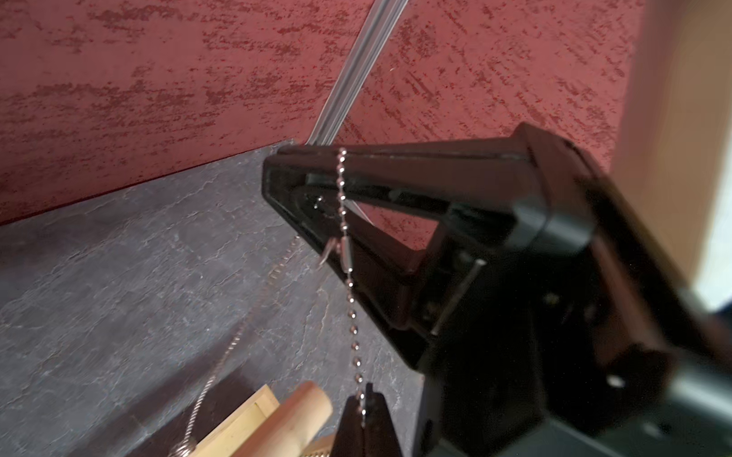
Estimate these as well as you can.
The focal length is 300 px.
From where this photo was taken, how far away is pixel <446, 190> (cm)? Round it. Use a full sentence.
The range from the camera to pixel <446, 190> is 7cm.
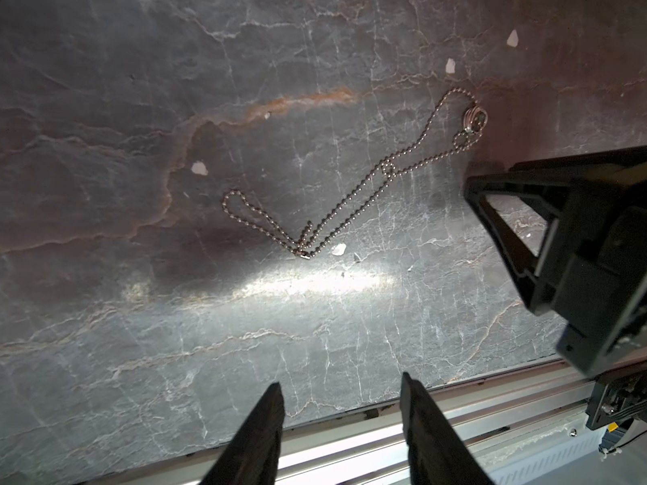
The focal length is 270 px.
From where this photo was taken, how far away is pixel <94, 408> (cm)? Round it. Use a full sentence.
The range from the camera to pixel <94, 408> is 14cm.
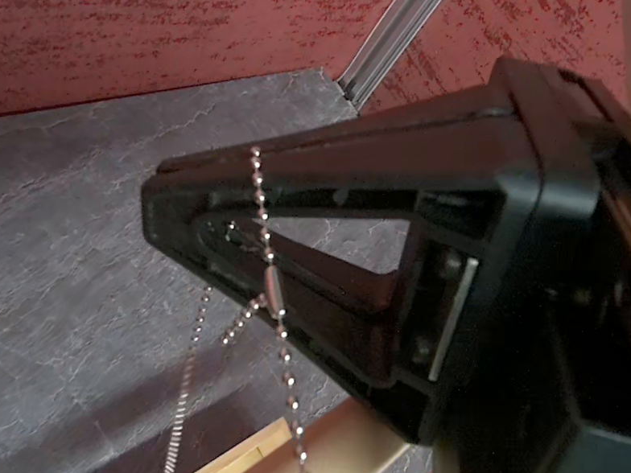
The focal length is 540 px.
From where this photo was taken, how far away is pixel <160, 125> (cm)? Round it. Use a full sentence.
The range from the camera to pixel <160, 125> is 48cm.
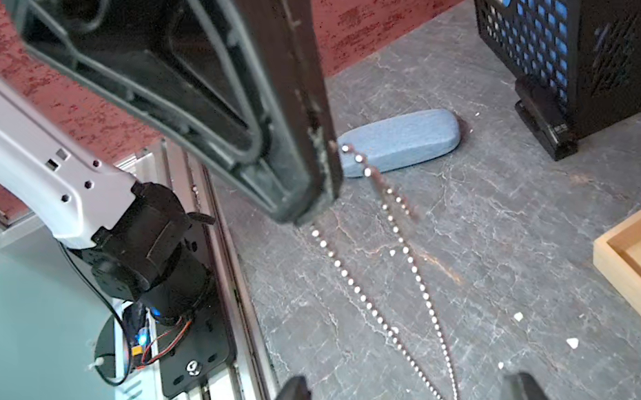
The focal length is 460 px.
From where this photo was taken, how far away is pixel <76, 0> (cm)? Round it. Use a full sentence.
The range from the camera to pixel <76, 0> is 11cm.
